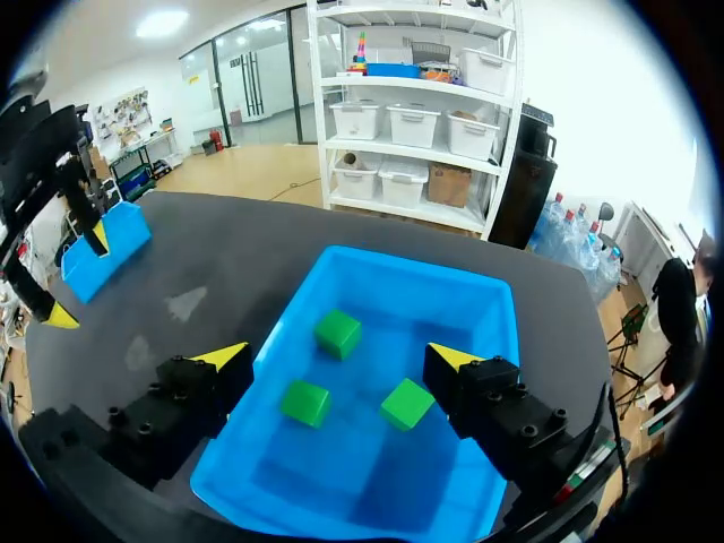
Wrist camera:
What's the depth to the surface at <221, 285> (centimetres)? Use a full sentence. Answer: The estimated depth of the surface at <221, 285> from the camera is 28.2 cm.
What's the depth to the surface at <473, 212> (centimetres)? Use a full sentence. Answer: The estimated depth of the surface at <473, 212> from the camera is 140.3 cm.
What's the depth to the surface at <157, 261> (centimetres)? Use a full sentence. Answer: The estimated depth of the surface at <157, 261> from the camera is 32.2 cm.
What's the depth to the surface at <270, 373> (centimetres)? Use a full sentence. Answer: The estimated depth of the surface at <270, 373> from the camera is 14.5 cm.
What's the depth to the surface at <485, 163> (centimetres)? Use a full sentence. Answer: The estimated depth of the surface at <485, 163> from the camera is 104.8 cm.
